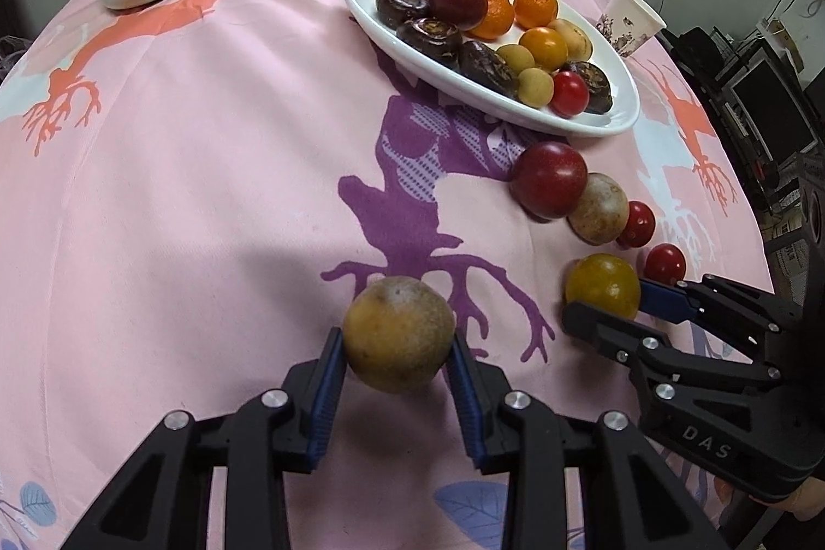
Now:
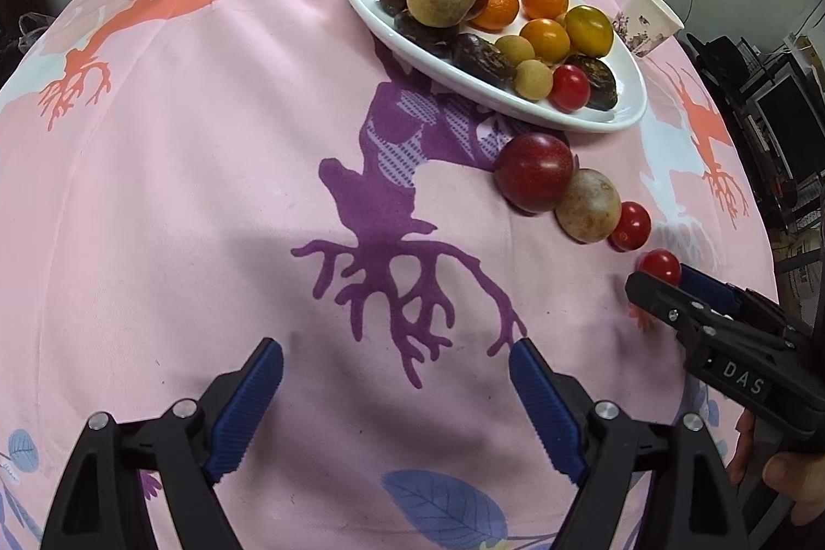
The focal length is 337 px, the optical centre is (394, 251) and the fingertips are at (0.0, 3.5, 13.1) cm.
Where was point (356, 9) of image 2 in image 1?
[360, 21]
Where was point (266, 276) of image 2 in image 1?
[298, 304]
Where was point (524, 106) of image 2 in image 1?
[532, 114]
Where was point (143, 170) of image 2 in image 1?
[147, 197]
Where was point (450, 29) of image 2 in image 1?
[453, 40]
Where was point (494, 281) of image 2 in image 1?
[521, 288]
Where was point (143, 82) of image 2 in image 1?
[137, 101]
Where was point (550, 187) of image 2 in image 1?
[568, 194]
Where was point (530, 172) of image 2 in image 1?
[548, 181]
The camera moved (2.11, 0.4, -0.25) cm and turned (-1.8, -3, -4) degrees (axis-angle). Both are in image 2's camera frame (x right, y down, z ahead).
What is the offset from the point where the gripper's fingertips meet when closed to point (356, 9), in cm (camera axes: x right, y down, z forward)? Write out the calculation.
In image 1: (360, 21)
Lens distortion: too large to triangulate
Estimated depth ≈ 15.9 cm
Right of the camera ≈ -2.2 cm
Down from the camera ≈ -14.2 cm
From the fingertips = (right, down, depth) - fingertips = (-2.2, -14.2, 15.9) - (0.0, 3.5, 13.1) = (-2.2, -17.7, 2.8) cm
If I closed now, would that point be between the fingertips? no
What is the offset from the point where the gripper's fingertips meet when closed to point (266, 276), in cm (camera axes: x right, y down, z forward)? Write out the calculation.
In image 1: (298, 304)
Lens distortion: small
Without the rotation = (298, 304) rotated by (1.8, 3, 4) degrees = (314, 286)
Parallax in x = 314 - 266 = 48 px
Pixels from centre = 314 - 394 = -80 px
Depth = (focal length * move right - pixels from centre * move ahead) / parallax = (337 * 2.11 - (-80) * (-0.25)) / 48 = (711.07 - 20) / 48 = 691.07 / 48 = 14.4 cm
Right of the camera ≈ -5.8 cm
Down from the camera ≈ 1.1 cm
From the fingertips = (right, down, depth) - fingertips = (-5.8, 1.1, 14.4) - (0.0, 3.5, 13.1) = (-5.8, -2.4, 1.3) cm
If I closed now, would that point be between the fingertips? no
